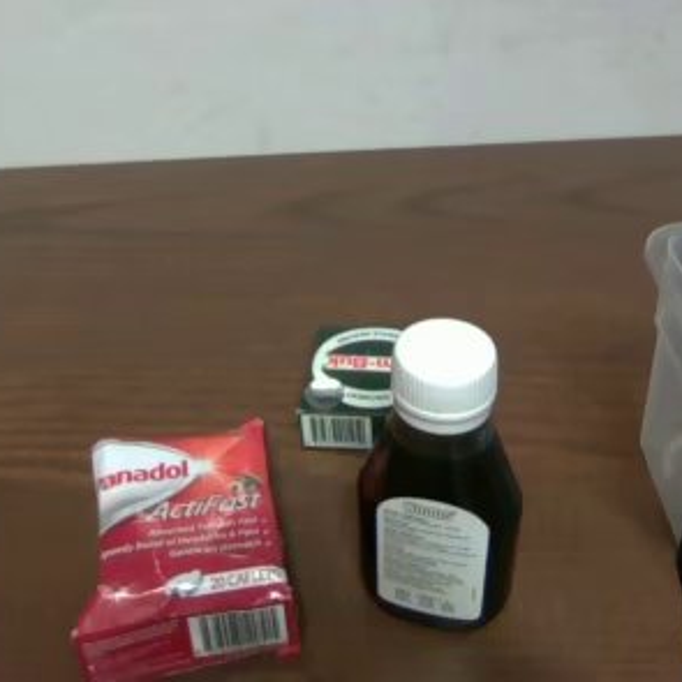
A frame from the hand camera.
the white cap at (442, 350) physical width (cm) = 3
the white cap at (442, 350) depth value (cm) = 21
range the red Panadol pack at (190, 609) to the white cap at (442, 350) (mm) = 116
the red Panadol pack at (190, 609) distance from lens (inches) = 9
